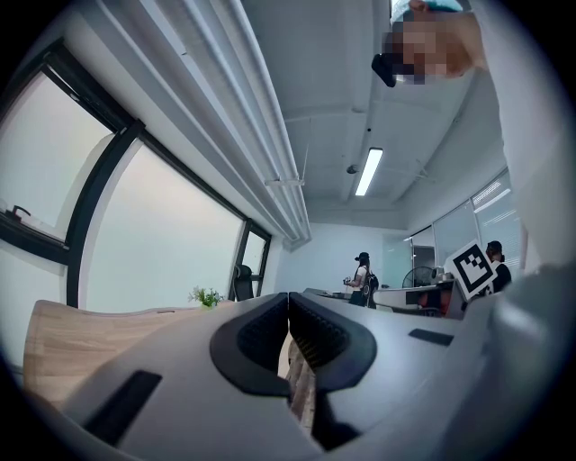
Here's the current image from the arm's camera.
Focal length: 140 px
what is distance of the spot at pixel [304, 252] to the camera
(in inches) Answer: 142 inches.
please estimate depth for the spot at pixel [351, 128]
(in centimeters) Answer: Close to 177 centimeters.
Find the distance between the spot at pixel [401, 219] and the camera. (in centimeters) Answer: 334 centimeters from the camera.
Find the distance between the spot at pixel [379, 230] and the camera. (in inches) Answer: Close to 134 inches.
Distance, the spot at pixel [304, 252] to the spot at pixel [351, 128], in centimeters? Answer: Around 297 centimeters.
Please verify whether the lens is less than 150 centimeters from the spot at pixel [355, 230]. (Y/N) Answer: N
